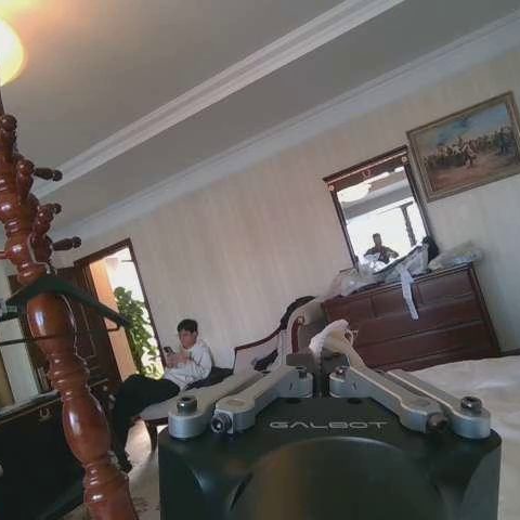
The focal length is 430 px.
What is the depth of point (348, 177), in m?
3.65
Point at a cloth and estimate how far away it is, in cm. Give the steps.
Position in the image: (193, 371)
Edges: (175, 383), (209, 351)
Size in the image = sqrt((209 - 175)**2 + (383 - 351)**2) = 47 px
True size ~ 45.9 cm
Distance = focal length * true size / size in the image = 430 * 45.9 / 47 = 419.9 cm
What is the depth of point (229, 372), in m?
4.28
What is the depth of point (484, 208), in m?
3.31
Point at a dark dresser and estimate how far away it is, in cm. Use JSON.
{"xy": [453, 327], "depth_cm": 301.5}
